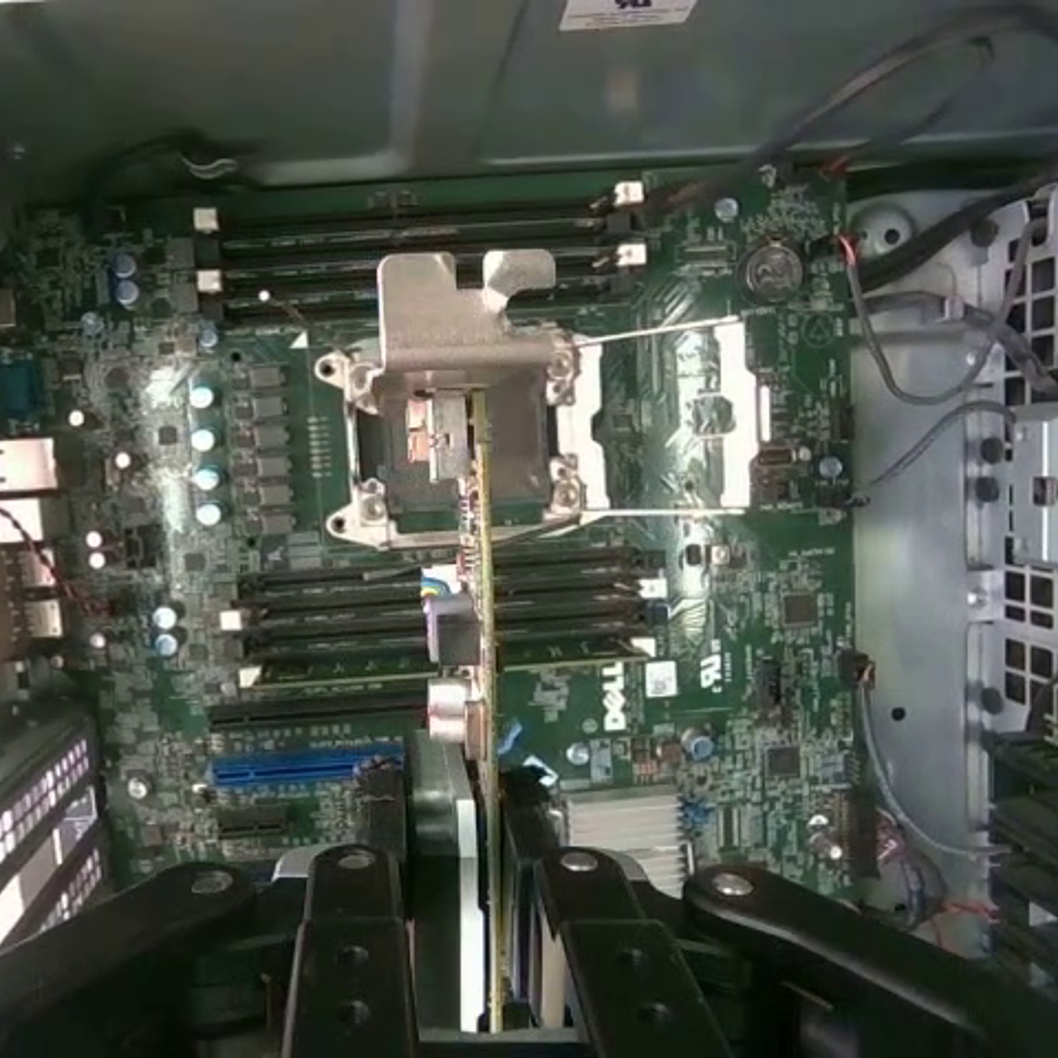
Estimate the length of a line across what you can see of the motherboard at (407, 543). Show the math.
Actual size ~ 30.4 cm
Endpoints: (7, 559), (850, 527)
Apparent size = sqrt((850 - 7)**2 + (559 - 527)**2) = 844 px
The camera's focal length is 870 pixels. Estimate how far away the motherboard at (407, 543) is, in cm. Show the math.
Distance from the camera = focal length * actual size / apparent size = 870 * 30.4 / 844 = 31.3 cm
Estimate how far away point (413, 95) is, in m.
0.24
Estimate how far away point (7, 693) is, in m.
0.29
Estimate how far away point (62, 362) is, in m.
0.31
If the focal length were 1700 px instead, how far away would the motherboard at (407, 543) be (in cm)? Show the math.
Distance from the camera = focal length * actual size / apparent size = 1700 * 30.4 / 844 = 61.2 cm
